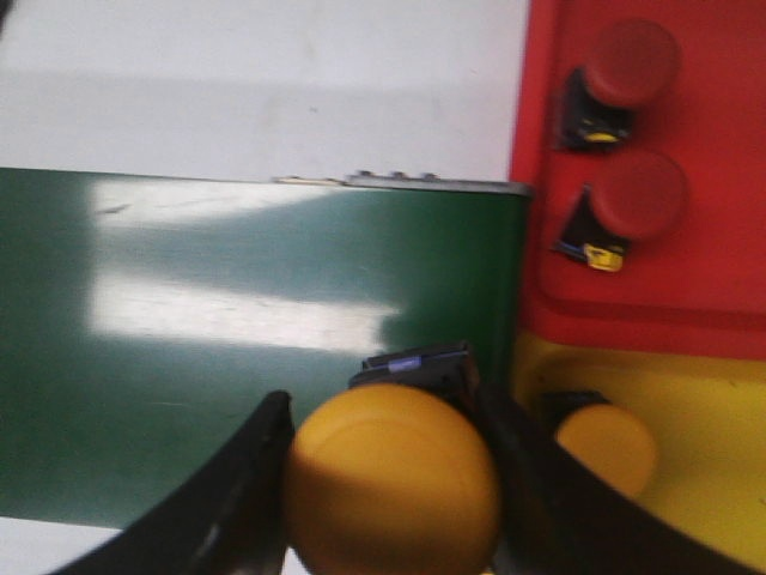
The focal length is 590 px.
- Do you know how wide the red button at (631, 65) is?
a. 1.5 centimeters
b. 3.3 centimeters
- b
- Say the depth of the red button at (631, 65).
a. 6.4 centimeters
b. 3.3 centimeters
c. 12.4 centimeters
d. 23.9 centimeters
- d
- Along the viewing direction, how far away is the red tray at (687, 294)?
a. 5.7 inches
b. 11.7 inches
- b
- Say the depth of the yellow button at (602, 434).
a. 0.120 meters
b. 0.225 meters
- b
